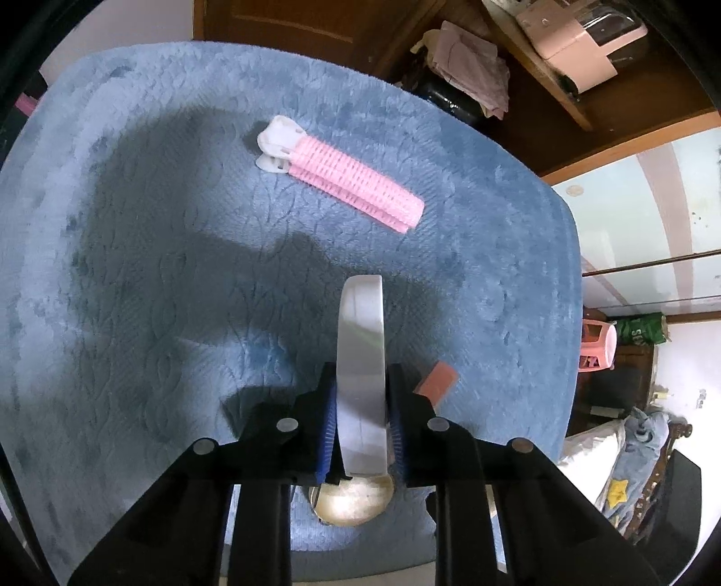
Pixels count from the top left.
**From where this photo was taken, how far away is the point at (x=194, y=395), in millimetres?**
The point at (x=194, y=395) appears at a camera distance of 122 millimetres.

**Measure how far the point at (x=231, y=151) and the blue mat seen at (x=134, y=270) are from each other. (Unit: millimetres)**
The distance from the point at (x=231, y=151) to the blue mat seen at (x=134, y=270) is 89 millimetres.

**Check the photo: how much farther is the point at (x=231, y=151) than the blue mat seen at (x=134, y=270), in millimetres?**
Subtracting the depth of the blue mat seen at (x=134, y=270) from that of the point at (x=231, y=151) gives 23 millimetres.

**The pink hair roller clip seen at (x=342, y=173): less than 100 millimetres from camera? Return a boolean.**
False

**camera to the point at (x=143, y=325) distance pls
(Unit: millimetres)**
The z-distance from the camera to the point at (x=143, y=325) is 114 millimetres.

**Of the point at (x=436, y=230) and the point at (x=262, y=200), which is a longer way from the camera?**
Of the two, the point at (x=436, y=230) and the point at (x=262, y=200), the farther is the point at (x=436, y=230).

